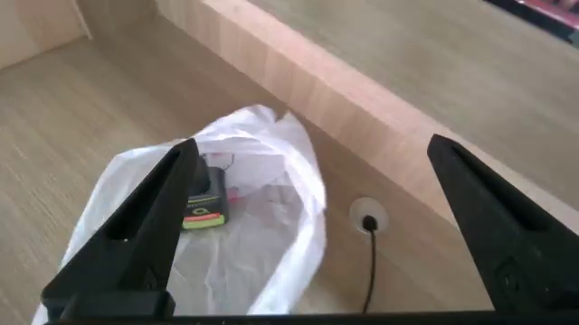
I'd like the distance from the camera to the point at 219,241. Use m. Leave out the unit.

0.364

I'd like the distance from the camera to the point at 65,60. Use m. Leave out the unit.

0.489

I'd like the distance from the camera to the point at 187,254. Use m. Leave out the unit.

0.361

I'd like the distance from the camera to the point at 90,176. Use m. Leave out the unit.

0.391

